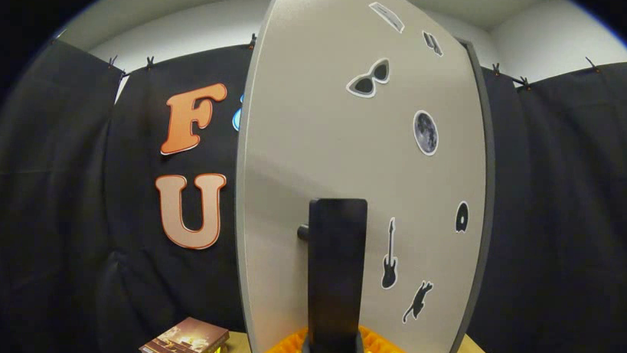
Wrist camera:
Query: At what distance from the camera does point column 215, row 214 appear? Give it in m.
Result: roughly 0.745m
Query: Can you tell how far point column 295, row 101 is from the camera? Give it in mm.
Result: roughly 150mm
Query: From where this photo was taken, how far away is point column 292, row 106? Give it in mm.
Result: roughly 149mm
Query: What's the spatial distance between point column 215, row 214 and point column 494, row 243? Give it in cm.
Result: roughly 99.6cm
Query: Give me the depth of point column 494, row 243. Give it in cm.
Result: roughly 72.6cm
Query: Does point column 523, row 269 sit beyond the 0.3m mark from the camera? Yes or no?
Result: yes
